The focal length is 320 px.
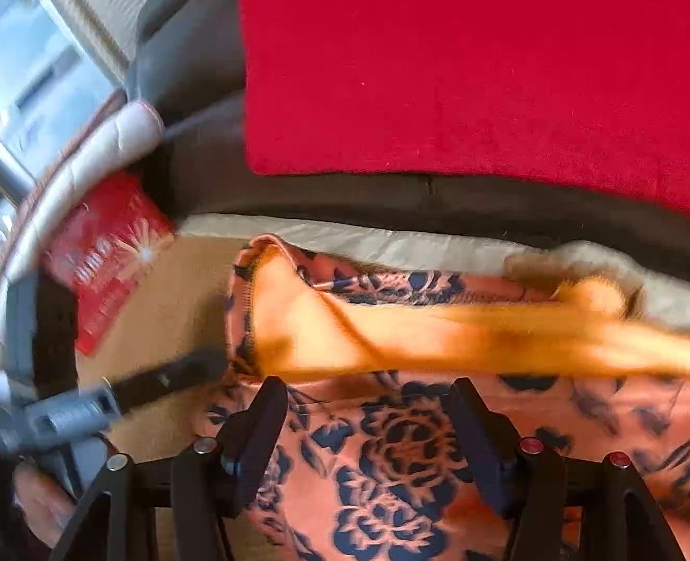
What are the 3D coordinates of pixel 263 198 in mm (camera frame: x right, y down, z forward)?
(-112, -112, 421)

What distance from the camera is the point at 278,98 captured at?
329 millimetres

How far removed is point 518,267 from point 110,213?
0.58 meters

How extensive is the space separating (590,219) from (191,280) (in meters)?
0.43

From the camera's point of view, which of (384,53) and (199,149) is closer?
(384,53)

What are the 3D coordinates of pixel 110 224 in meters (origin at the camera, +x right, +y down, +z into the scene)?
(-0.396, -0.098, 0.430)

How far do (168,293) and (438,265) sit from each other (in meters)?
0.33

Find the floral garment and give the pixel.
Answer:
(401, 461)

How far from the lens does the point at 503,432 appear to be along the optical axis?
0.08m

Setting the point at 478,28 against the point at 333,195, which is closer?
the point at 478,28

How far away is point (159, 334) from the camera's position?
338 millimetres

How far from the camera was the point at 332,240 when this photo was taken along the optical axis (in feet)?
1.03

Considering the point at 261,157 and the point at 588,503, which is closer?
the point at 588,503

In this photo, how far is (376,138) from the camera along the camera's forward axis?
29.6 centimetres

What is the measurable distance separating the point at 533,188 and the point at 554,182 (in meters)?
0.02

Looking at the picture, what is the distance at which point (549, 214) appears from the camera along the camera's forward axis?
23.5 cm

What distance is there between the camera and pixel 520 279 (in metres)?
0.22

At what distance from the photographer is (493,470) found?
6.6 centimetres
